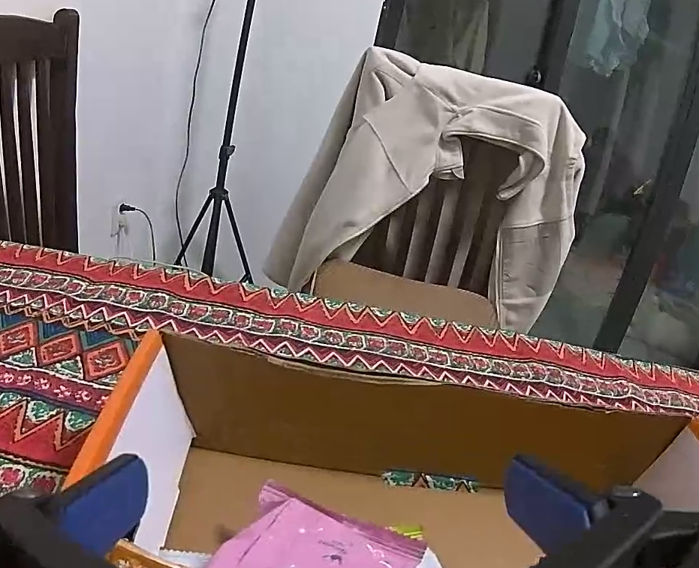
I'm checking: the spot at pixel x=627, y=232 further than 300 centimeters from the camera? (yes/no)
no

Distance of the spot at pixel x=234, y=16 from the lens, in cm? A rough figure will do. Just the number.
141

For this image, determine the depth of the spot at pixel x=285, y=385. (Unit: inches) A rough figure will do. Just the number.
11

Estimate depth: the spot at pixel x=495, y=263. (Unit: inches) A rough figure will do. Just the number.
46

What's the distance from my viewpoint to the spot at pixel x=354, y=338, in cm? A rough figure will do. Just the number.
44

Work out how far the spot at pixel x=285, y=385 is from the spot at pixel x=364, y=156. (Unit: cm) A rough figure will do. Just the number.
83

